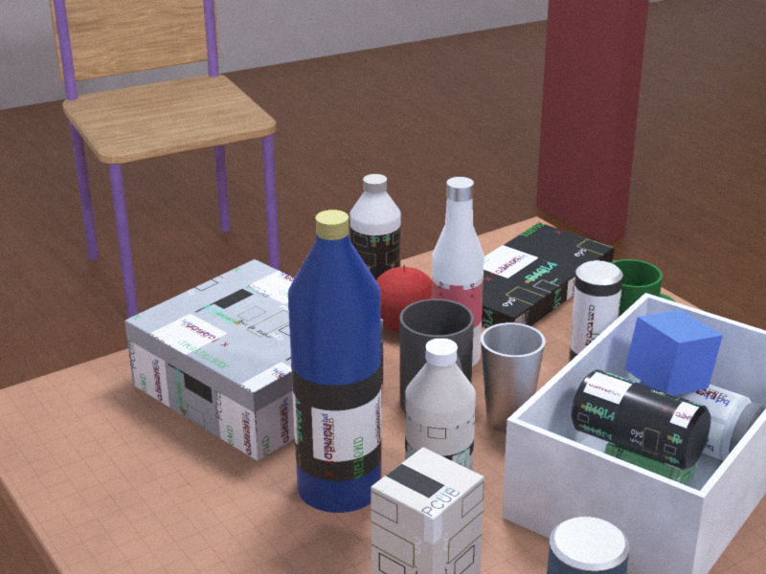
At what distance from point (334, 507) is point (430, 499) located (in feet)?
0.687

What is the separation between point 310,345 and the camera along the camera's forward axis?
116.4 centimetres

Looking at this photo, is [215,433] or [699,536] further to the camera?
[215,433]

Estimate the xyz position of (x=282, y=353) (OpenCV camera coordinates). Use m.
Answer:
(-0.109, 0.072, 1.350)

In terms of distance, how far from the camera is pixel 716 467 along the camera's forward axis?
51.64 inches

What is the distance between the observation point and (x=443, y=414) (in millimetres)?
1194

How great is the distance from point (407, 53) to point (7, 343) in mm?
2356

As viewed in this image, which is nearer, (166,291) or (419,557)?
(419,557)

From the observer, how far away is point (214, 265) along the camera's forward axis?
3.348 meters

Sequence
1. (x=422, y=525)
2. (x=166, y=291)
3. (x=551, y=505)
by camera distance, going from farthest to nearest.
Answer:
(x=166, y=291) > (x=551, y=505) > (x=422, y=525)

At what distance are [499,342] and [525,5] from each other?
3.991 m

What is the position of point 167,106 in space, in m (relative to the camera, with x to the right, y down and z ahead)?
(-0.540, -0.452, 3.110)

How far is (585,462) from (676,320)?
0.777 ft

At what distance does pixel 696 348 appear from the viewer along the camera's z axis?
127.5 cm

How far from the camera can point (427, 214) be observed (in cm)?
361.1

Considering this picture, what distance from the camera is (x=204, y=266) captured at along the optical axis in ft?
10.970

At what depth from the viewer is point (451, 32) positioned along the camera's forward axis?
5.041 meters
